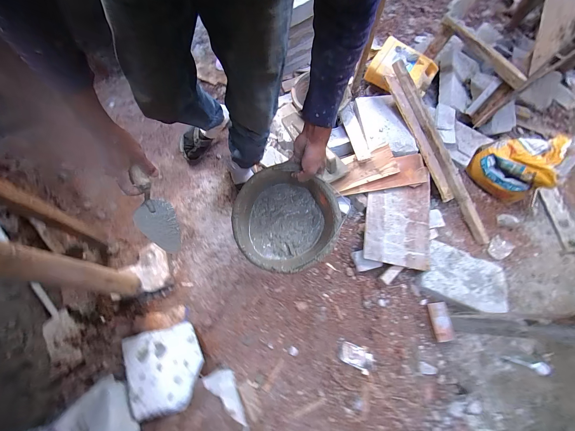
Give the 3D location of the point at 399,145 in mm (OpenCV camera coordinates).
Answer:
(457, -287, 1026)

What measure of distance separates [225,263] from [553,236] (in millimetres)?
1339

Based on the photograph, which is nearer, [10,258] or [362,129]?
[10,258]

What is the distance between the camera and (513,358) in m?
0.86

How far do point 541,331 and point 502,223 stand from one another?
1.802 ft

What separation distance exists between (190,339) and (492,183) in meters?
1.30

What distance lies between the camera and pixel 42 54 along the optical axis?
1.156 ft

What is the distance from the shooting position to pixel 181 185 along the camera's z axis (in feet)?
3.45

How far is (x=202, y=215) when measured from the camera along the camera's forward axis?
3.328 feet

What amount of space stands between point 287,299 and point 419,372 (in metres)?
0.50

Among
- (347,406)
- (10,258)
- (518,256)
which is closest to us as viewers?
(10,258)

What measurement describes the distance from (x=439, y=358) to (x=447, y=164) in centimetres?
72.8

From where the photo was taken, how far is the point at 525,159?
951mm

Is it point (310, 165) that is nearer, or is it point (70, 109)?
point (310, 165)

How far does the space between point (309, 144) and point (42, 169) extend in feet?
3.77

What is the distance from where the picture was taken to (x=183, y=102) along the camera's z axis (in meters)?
0.63

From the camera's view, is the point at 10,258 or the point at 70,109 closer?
the point at 10,258

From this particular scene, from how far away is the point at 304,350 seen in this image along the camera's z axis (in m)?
0.87

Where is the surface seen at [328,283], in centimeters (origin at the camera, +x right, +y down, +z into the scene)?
(15.7, 25.9, 96.4)

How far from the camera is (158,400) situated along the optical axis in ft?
2.26

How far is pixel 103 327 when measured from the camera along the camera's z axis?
901 millimetres

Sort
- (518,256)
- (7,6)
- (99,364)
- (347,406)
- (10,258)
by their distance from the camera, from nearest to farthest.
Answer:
1. (7,6)
2. (10,258)
3. (347,406)
4. (99,364)
5. (518,256)

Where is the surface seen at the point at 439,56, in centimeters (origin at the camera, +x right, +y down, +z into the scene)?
(73.6, -76.8, 122.1)
